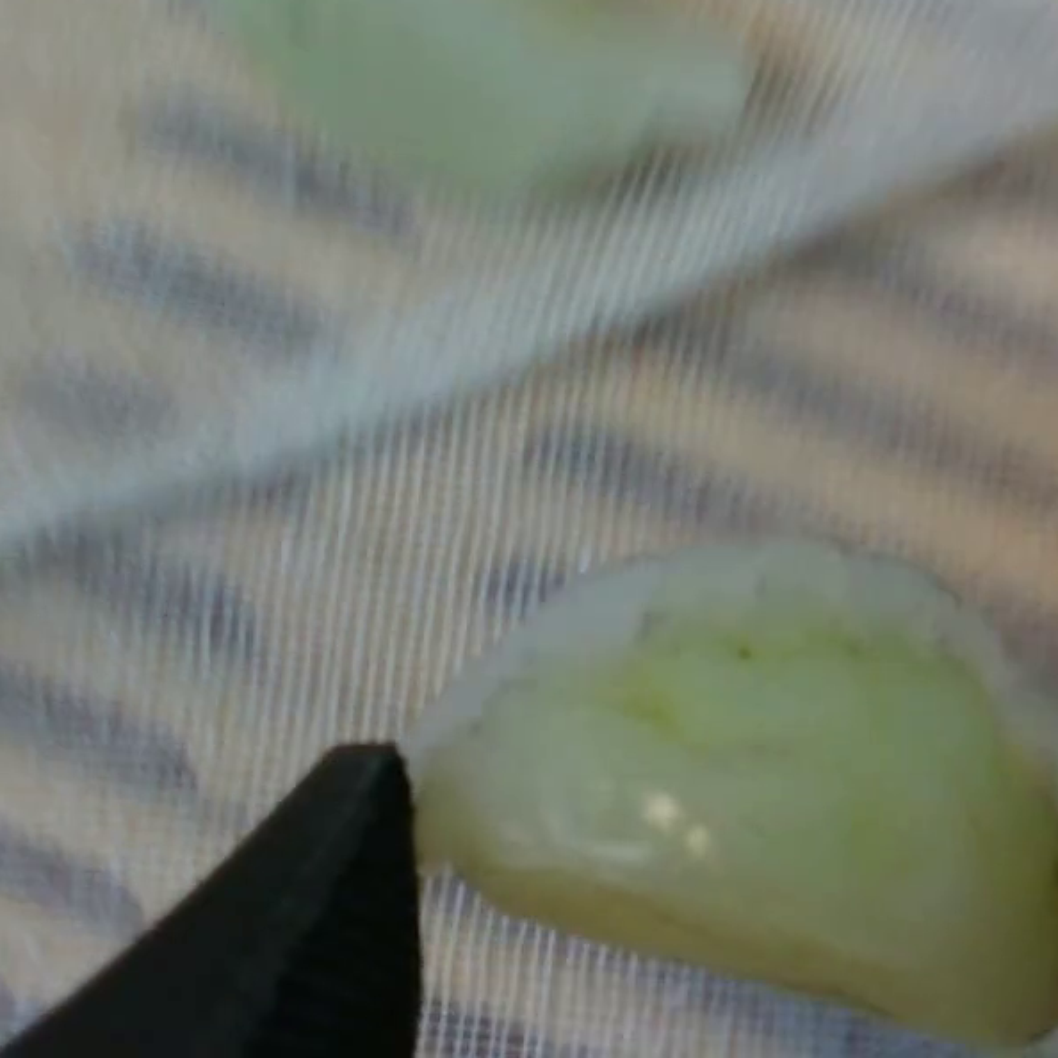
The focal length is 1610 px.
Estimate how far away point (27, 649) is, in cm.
16.7
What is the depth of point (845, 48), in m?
0.170
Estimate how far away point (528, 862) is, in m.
0.109
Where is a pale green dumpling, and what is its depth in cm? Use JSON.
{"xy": [761, 775], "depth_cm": 10.7}
